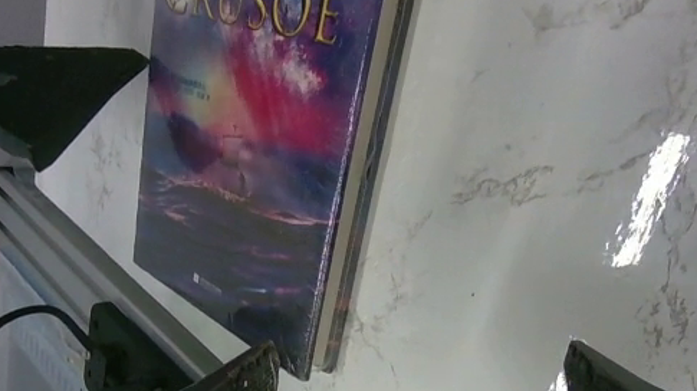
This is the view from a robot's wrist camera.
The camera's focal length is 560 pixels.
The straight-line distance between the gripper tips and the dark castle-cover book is 15 cm.
